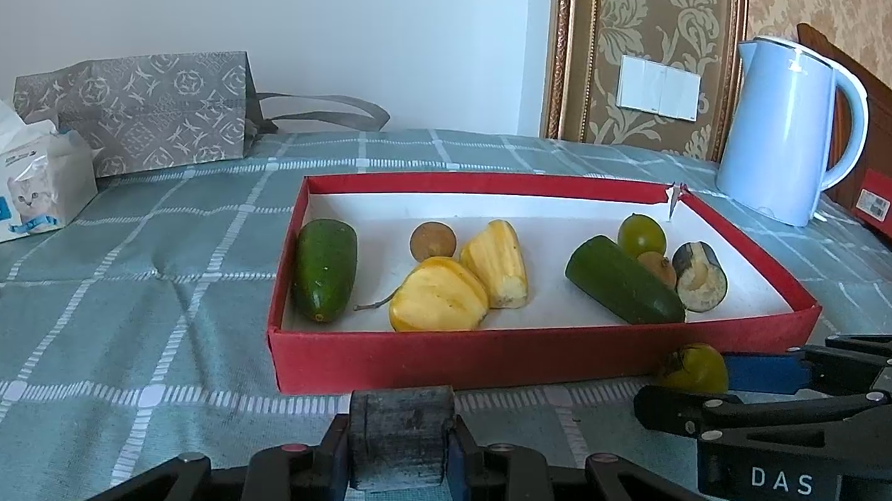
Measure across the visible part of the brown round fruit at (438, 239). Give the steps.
True size ≈ 2.7 cm
Opposite edges: (409, 244), (455, 237)
Apparent size = sqrt((455 - 409)^2 + (244 - 237)^2) = 47 px
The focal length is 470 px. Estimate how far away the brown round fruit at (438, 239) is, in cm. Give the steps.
Distance = focal length * true size / apparent size = 470 * 2.7 / 47 = 27.0 cm
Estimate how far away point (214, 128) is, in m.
0.44
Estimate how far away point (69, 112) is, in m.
0.38
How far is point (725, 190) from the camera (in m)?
0.49
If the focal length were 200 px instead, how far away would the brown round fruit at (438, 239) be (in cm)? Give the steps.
Distance = focal length * true size / apparent size = 200 * 2.7 / 47 = 11.5 cm
